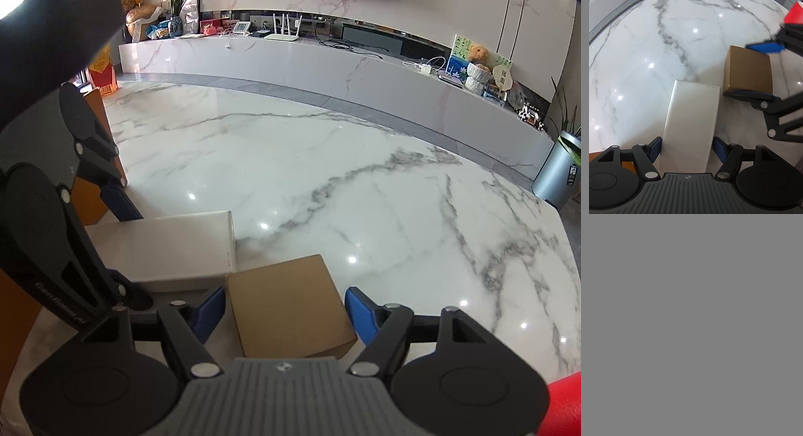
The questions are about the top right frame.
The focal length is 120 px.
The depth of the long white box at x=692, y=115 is 15.2cm.
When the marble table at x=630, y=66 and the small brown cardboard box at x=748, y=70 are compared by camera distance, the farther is the marble table.
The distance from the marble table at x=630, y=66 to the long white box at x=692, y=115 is 15.8cm.
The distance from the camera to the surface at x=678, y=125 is 14.8cm.
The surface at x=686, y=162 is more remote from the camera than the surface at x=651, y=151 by 3.1cm.
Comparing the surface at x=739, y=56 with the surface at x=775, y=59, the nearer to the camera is the surface at x=739, y=56.
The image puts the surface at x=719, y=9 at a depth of 22.0cm.
